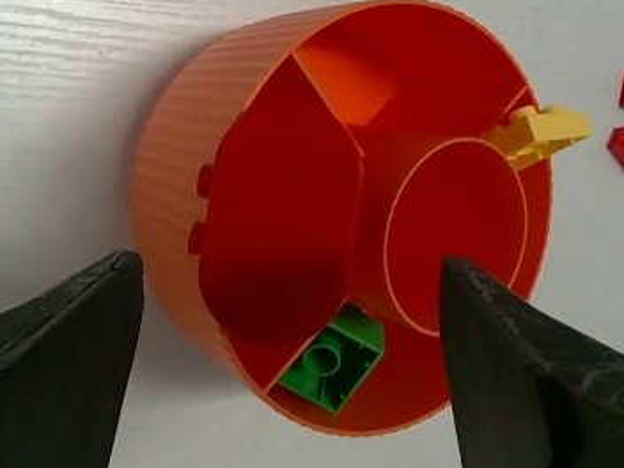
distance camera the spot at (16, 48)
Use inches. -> ~9.6 inches.
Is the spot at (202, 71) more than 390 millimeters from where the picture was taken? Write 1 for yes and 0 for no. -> 0
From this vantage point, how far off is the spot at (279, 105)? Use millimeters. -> ~215 millimeters.
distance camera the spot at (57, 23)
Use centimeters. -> ~25.0 centimeters.
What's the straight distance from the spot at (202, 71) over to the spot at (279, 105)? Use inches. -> ~1.5 inches.
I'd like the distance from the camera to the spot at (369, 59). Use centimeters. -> ~29.2 centimeters.
